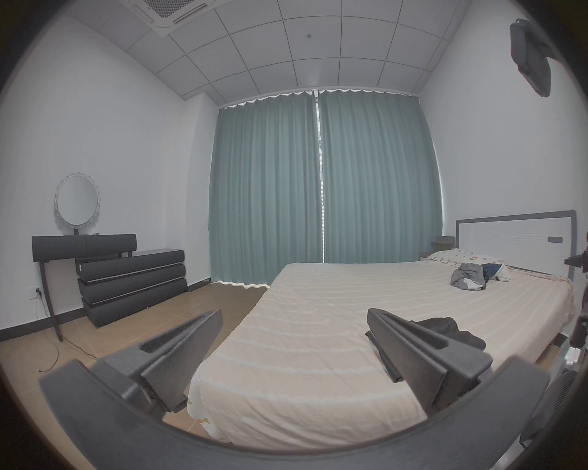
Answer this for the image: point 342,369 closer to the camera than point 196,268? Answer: yep
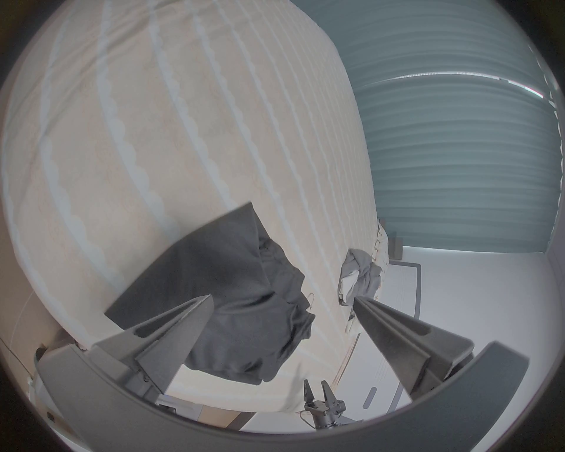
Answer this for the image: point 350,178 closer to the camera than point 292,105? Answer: nope
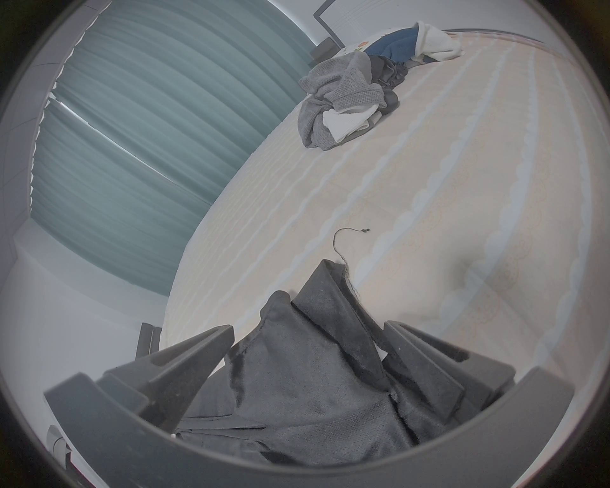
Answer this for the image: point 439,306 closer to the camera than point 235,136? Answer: yep
